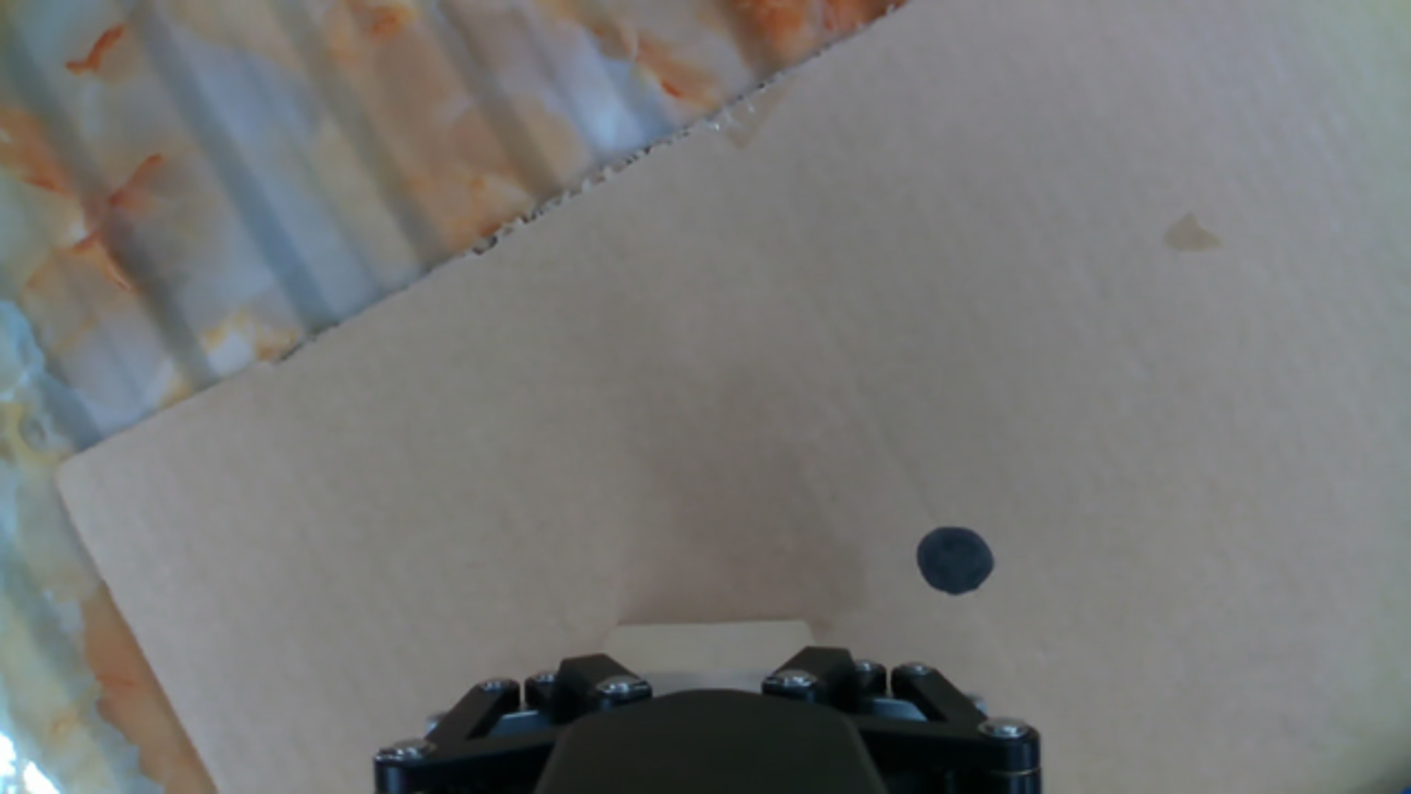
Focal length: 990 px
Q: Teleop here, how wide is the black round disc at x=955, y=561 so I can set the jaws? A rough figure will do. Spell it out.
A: Two centimetres
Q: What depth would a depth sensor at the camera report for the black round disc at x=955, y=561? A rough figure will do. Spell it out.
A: Thirty-one centimetres
